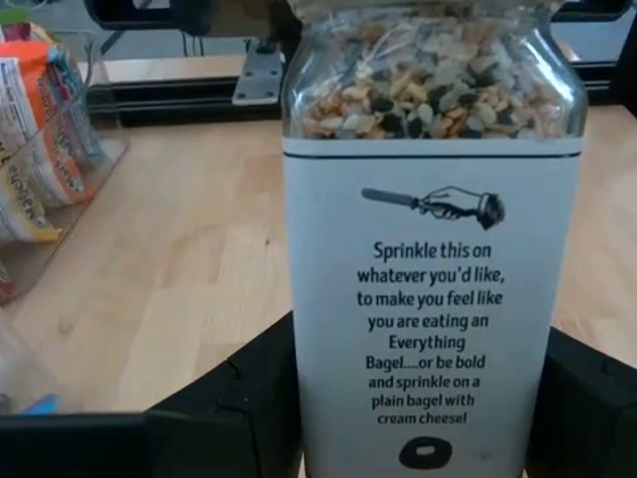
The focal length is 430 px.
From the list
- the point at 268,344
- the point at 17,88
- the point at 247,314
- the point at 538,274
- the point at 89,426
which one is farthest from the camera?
the point at 17,88

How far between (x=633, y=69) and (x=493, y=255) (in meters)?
0.52

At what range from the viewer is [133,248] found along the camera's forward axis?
1.187 feet

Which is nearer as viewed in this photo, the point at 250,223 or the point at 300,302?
the point at 300,302

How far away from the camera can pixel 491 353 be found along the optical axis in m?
0.07

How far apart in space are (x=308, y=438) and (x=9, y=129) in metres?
0.37

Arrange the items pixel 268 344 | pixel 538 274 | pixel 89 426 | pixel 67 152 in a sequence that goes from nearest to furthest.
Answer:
pixel 89 426 < pixel 538 274 < pixel 268 344 < pixel 67 152

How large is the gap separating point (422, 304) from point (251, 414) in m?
0.03

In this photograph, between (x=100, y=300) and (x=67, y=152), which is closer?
(x=100, y=300)

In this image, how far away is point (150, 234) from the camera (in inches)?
14.68

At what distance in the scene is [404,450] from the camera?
2.87 inches

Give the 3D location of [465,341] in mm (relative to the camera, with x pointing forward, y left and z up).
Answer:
(65, -23, -16)

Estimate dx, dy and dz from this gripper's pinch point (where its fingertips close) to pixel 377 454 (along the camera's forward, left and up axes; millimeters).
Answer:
(-34, 10, -18)

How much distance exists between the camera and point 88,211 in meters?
0.40

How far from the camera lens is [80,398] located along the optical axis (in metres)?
0.27

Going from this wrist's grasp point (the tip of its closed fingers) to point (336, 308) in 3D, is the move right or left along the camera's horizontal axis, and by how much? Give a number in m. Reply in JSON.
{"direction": "left", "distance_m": 0.017}

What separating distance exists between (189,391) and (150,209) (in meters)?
0.36

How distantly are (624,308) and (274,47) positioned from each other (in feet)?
1.62

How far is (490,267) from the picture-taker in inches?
2.41

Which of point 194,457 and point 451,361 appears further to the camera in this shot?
point 451,361

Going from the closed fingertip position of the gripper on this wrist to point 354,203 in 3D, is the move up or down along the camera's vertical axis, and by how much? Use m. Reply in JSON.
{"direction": "up", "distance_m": 0.025}

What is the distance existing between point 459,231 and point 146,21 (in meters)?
0.13

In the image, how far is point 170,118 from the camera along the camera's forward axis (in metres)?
0.49

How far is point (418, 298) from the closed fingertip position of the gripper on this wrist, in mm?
46

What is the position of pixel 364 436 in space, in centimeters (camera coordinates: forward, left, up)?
(7.3, -0.8, -3.4)

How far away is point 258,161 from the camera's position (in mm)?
433

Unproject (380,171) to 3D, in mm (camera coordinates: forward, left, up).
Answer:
(58, -9, 9)
